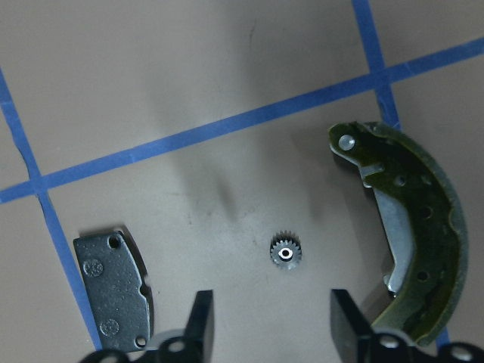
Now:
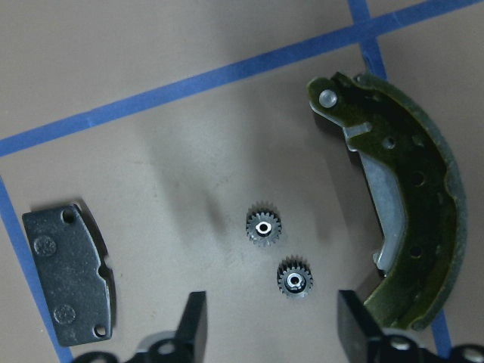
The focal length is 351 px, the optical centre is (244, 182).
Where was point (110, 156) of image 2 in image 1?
[150, 188]
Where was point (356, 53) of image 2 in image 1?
[372, 98]
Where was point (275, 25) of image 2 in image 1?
[299, 74]
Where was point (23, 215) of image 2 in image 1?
[74, 240]
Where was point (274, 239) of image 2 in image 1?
[295, 264]
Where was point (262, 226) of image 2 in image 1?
[284, 252]
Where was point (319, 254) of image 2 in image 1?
[336, 275]
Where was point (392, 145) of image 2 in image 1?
[403, 183]
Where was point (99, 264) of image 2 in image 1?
[140, 283]
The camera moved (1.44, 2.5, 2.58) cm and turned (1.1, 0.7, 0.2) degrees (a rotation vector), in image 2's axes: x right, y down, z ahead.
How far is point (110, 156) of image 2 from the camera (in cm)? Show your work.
Match in image 1: (150, 188)
Lens distortion: small
Corrected for the turn = (150, 188) rotated by (-1.1, -0.7, -0.2) degrees = (145, 195)
Disparity in y = 195 − 156 = 39 px
Pixels from centre = 195 − 182 = 13 px
Depth = (focal length × move down − pixels from centre × move ahead) ÷ disparity = (351 × 2.5 − 13 × 2.58) ÷ 39 = (877.5 − 33.54) ÷ 39 = 843.96 ÷ 39 = 21.6 cm
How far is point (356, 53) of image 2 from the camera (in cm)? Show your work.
Match in image 1: (372, 98)
Lens distortion: small
Corrected for the turn = (372, 98) rotated by (-1.1, -0.7, -0.2) degrees = (366, 105)
Disparity in y = 105 − 53 = 52 px
Pixels from centre = 105 − 182 = -77 px
Depth = (focal length × move down − pixels from centre × move ahead) ÷ disparity = (351 × 2.5 − (-77) × 2.58) ÷ 52 = (877.5 − (-198.66)) ÷ 52 = 1076.16 ÷ 52 = 20.7 cm
